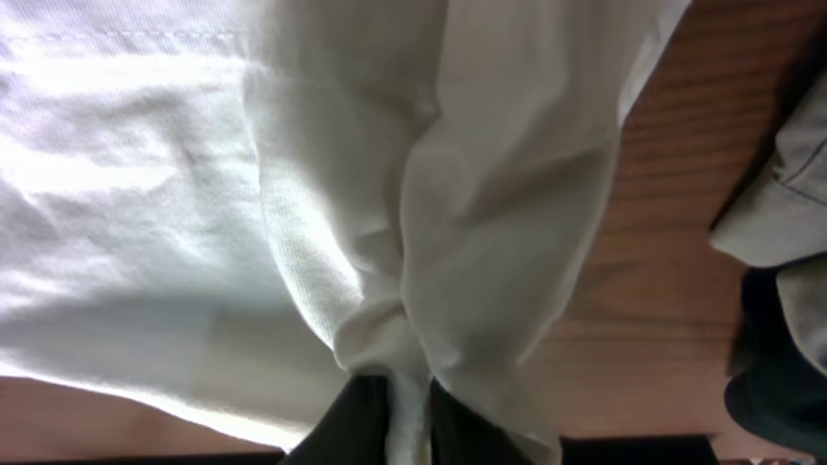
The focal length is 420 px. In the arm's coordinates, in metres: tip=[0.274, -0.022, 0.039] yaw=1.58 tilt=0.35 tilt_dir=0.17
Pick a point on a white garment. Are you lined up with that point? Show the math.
White garment: pixel (323, 163)
Where the gripper would land: (400, 227)
Gap right in the picture ≈ -0.018 m
Gap up in the picture ≈ 0.032 m
Picture right, in the arm's axes = (cos(yaw), sin(yaw)) = (cos(1.58), sin(1.58)) = (-0.009, 1.000)
Picture up, in the arm's axes = (-sin(yaw), cos(yaw)) = (-1.000, -0.009)
Move = gap right × picture right + gap up × picture up = -0.018 × (-0.009, 1.000) + 0.032 × (-1.000, -0.009) = (-0.032, -0.018) m
New position = tip + move = (0.274, -0.022) + (-0.032, -0.018) = (0.242, -0.040) m
Distance to move = √((-0.032)² + (-0.018)²) = 0.037 m
Lined up (within 0.02 m)? 0.037 ≥ 0.02, so no
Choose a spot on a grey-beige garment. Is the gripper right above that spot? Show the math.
Grey-beige garment: pixel (770, 230)
Where the gripper would land: (400, 227)
Gap right in the picture ≈ 0.105 m
Gap up in the picture ≈ 0.008 m
Picture right, in the arm's axes = (cos(yaw), sin(yaw)) = (cos(1.58), sin(1.58)) = (-0.009, 1.000)
Picture up, in the arm's axes = (-sin(yaw), cos(yaw)) = (-1.000, -0.009)
Move = gap right × picture right + gap up × picture up = 0.105 × (-0.009, 1.000) + 0.008 × (-1.000, -0.009) = (-0.009, 0.105) m
New position = tip + move = (0.274, -0.022) + (-0.009, 0.105) = (0.265, 0.083) m
Distance to move = √((-0.009)² + 0.105²) = 0.105 m
Lined up (within 0.02 m)? 0.105 ≥ 0.02, so no
